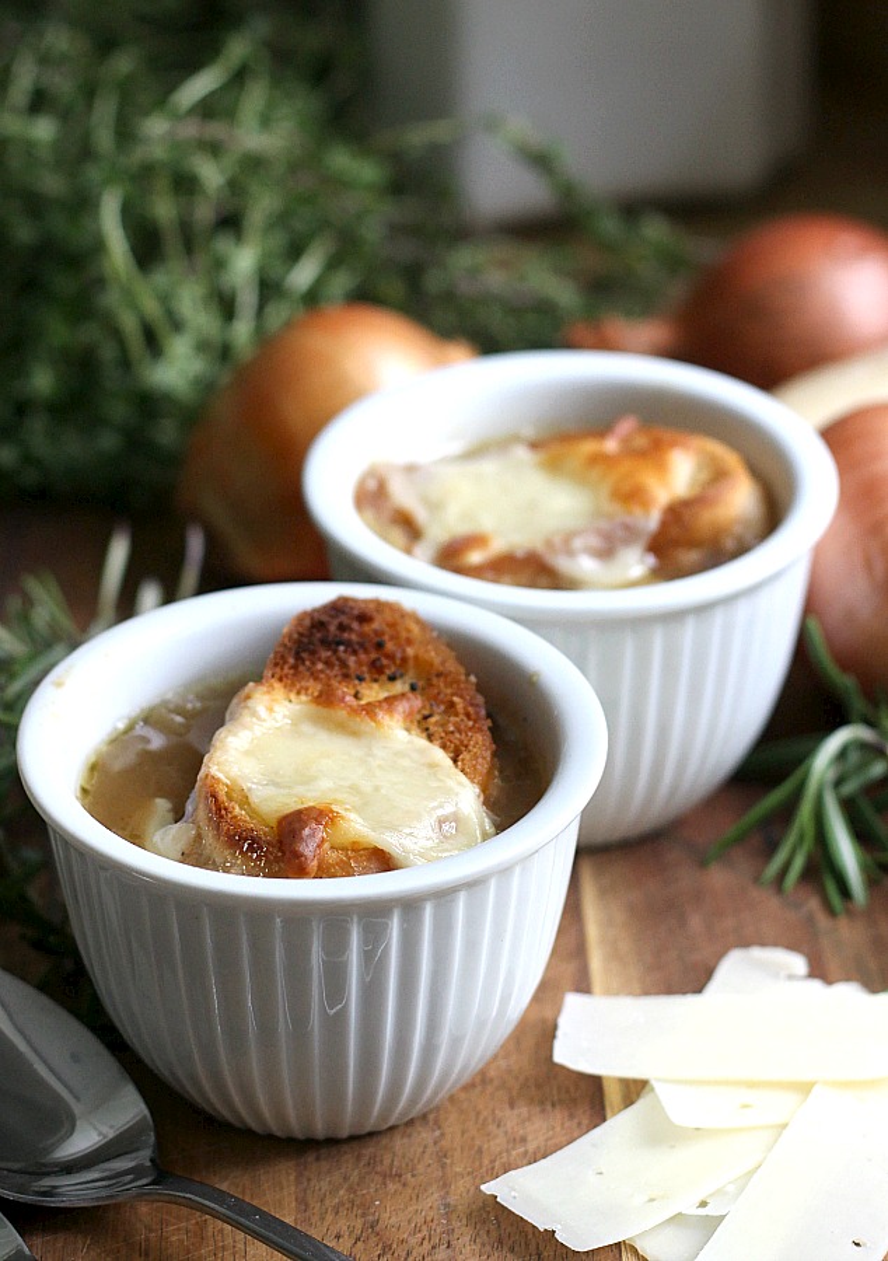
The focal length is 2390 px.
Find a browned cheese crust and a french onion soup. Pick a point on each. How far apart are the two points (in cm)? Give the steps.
Browned cheese crust: pixel (628, 499), depth: about 49.6 cm
French onion soup: pixel (321, 757), depth: about 41.2 cm
Offset across the image: about 7.7 cm
Depth offset = 49.6 - 41.2 = 8.4 cm
Straight-line distance = sqrt(offset across the image^2 + depth offset^2) = sqrt(7.7^2 + 8.4^2) = 11.4 cm
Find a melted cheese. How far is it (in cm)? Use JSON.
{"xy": [349, 778], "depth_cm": 40.6}
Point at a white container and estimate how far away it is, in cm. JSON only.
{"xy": [308, 945], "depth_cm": 38.4}
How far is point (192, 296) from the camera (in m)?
0.663
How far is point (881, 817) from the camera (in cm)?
52.7
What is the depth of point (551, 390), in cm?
55.2
